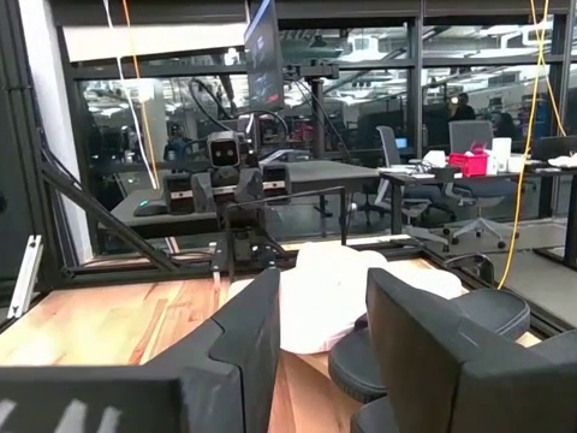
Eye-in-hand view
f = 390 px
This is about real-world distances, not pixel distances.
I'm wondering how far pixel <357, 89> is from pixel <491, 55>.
roughly 4.6 ft
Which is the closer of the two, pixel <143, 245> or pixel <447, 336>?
Pixel <447, 336> is closer to the camera.
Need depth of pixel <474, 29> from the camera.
Estimated at 12.4 ft.
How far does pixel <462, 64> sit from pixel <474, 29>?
approx 1.2 ft
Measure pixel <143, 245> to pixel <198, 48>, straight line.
About 10.1 ft apart.
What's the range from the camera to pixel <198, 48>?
The depth is 11.1 ft.
